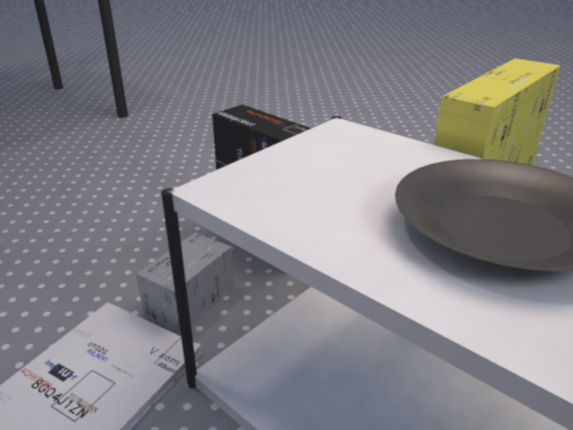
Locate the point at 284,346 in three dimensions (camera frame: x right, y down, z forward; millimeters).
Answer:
(-3, 156, 610)

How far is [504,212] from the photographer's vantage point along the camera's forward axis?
414 millimetres

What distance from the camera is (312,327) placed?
25.14 inches

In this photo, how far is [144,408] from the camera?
1.784 ft

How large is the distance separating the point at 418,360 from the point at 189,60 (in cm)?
153.1

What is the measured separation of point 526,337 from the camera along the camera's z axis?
30.2cm

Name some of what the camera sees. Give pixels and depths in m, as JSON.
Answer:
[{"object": "plate", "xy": [516, 214], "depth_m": 0.412}, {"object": "box", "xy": [200, 279], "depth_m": 0.649}]

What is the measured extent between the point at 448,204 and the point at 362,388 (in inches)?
9.55

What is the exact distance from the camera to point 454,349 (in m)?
0.300

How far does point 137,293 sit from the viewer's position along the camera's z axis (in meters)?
0.717

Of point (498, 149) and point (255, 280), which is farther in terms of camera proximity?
point (255, 280)

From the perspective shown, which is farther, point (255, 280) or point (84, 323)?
point (255, 280)

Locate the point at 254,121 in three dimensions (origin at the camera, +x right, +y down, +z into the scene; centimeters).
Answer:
(-4.5, -13.2, 71.8)

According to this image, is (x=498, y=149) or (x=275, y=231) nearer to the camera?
(x=275, y=231)

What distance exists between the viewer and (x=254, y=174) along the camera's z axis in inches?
18.95

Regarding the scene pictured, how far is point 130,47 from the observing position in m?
2.041

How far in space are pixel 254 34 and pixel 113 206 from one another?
1506 millimetres

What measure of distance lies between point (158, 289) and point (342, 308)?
0.775 feet
